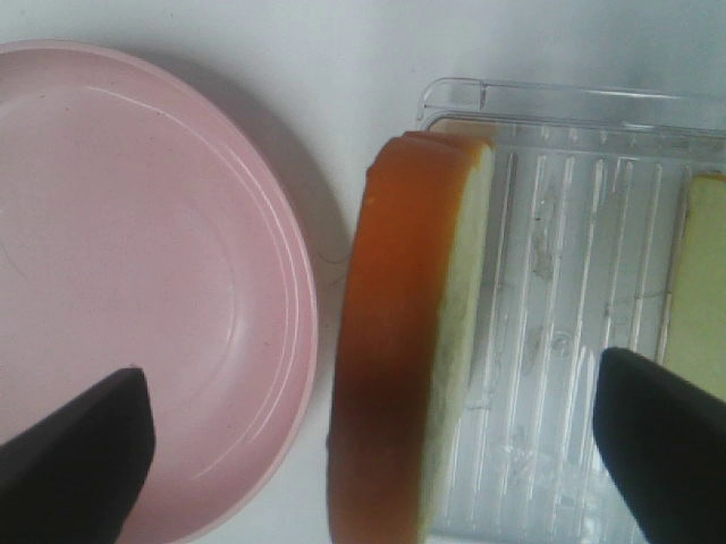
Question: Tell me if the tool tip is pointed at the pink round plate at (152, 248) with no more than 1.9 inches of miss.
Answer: no

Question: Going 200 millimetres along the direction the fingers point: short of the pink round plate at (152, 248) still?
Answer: no

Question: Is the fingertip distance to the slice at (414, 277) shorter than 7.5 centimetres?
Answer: yes

